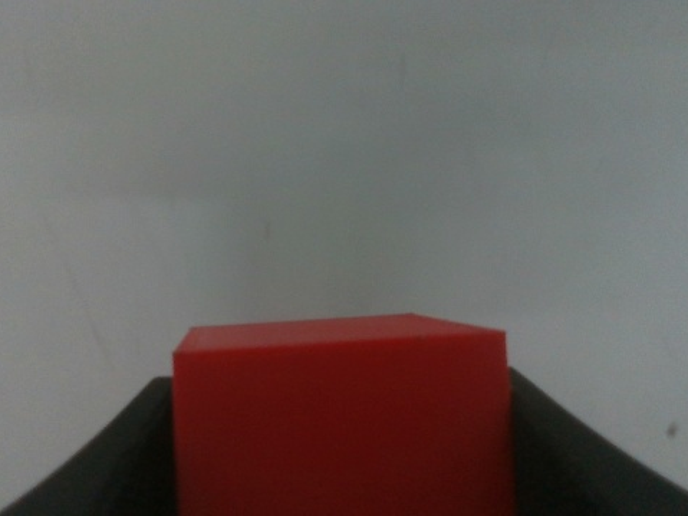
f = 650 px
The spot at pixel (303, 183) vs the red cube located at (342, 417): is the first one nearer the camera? no
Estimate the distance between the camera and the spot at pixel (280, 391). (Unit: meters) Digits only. 0.115
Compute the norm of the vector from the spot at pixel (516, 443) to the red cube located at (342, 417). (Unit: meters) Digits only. 0.030
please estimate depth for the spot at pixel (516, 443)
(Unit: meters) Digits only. 0.103
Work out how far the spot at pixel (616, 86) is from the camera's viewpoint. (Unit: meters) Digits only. 0.226
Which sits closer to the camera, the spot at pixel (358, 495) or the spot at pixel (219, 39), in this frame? spot at pixel (358, 495)
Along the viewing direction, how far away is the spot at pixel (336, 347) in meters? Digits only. 0.118
